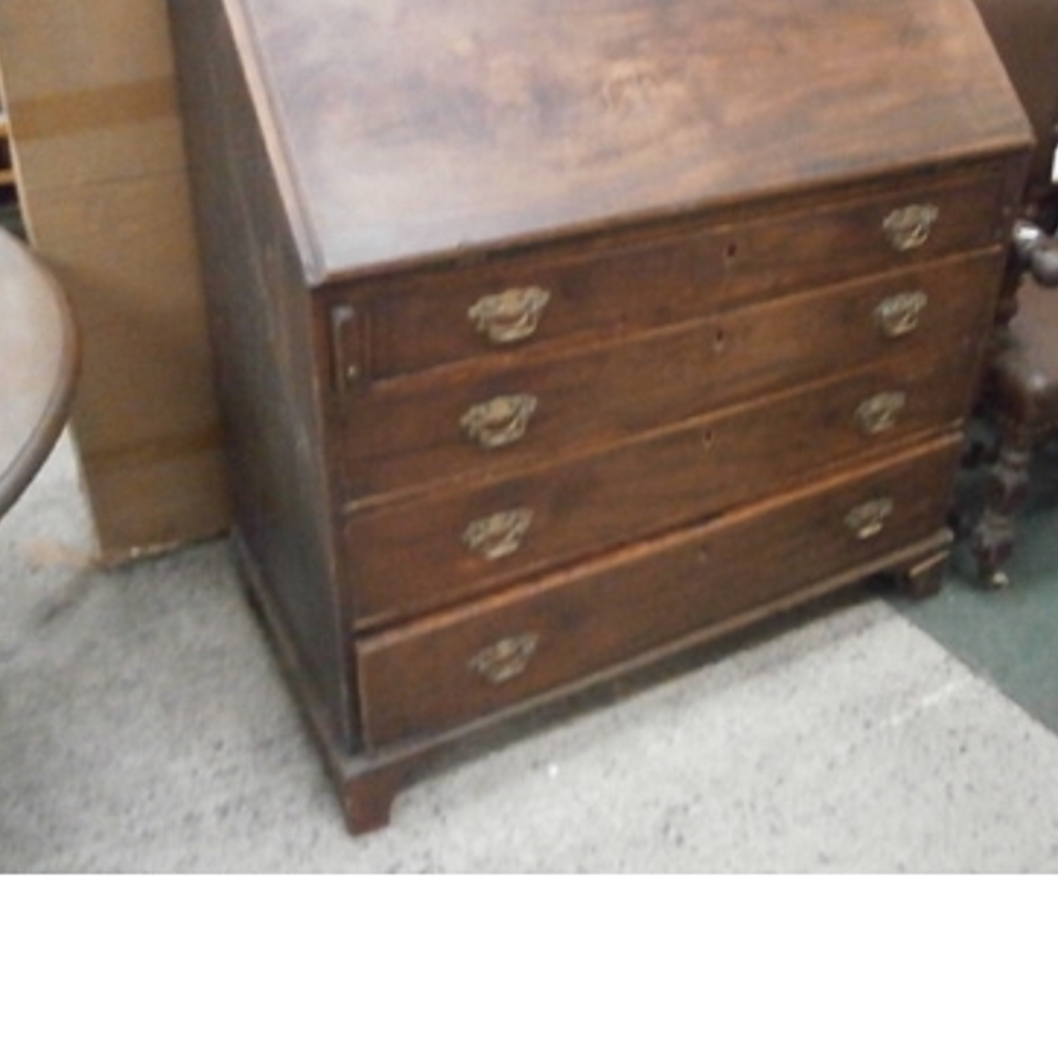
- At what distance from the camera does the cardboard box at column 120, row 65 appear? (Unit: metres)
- About 2.156 m.
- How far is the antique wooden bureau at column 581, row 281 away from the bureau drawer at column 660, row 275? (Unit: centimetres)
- Around 11.3 cm, point to point.
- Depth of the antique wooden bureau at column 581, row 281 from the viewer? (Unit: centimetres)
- Close to 186.7 cm.
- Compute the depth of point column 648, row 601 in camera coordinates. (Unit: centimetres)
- Depth: 219.6 cm.
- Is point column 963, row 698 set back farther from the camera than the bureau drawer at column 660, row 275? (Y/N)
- Y
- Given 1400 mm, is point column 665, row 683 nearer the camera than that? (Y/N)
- N
